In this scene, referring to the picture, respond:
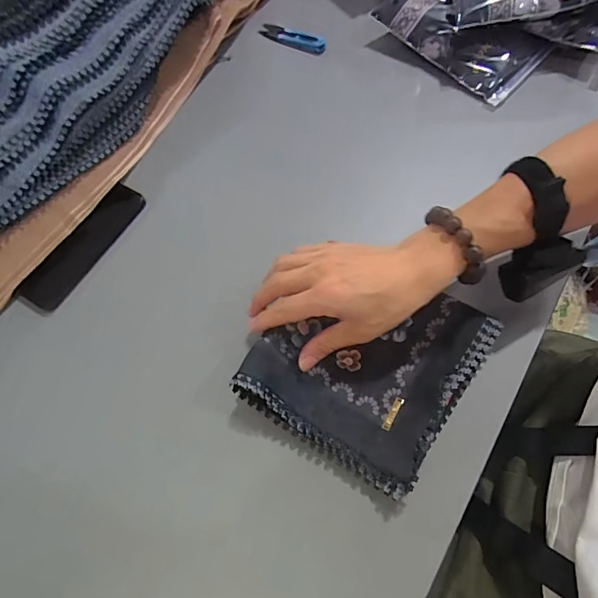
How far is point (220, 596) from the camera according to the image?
347 mm

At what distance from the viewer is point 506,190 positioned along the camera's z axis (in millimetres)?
323

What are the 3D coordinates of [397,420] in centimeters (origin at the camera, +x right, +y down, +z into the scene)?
(8.7, 10.8, 35.0)

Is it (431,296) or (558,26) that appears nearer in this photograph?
(431,296)

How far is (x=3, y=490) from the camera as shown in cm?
40.8

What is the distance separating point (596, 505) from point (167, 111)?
2.060 ft

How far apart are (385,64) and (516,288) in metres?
0.366

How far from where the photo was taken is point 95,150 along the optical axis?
506mm

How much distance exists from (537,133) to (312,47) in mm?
307

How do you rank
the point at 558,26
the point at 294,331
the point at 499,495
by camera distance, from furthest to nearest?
the point at 558,26 → the point at 499,495 → the point at 294,331

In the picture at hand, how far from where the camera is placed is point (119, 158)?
0.522 meters

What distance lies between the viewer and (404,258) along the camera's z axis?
1.090 feet

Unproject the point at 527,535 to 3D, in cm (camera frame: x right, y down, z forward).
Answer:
(22.8, 23.6, 38.2)

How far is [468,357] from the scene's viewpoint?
1.150 ft

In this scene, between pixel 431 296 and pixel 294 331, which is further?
pixel 294 331

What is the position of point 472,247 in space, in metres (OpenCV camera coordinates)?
(0.133, -0.038, 0.310)

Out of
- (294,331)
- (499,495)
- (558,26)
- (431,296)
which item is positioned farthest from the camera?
(558,26)

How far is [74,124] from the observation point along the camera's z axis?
485 mm

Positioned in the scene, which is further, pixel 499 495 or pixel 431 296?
pixel 499 495

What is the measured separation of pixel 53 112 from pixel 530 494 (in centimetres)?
65.0

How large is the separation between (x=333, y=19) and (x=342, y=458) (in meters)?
0.576

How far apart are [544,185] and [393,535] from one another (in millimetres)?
336

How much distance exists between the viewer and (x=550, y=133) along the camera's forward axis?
1.604 feet
